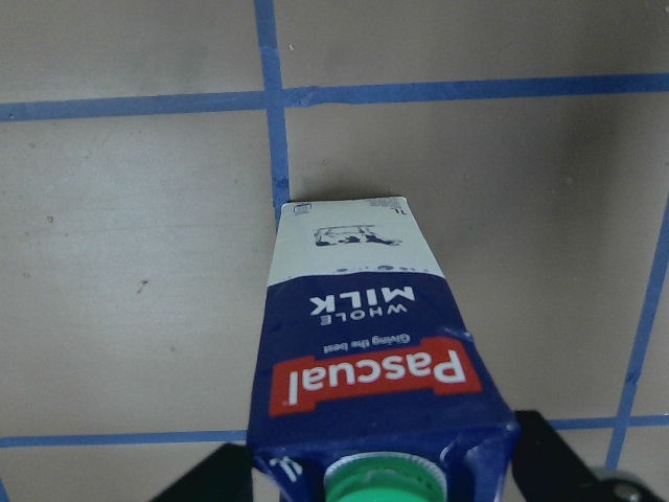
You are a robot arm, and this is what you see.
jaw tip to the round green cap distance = 48 mm.
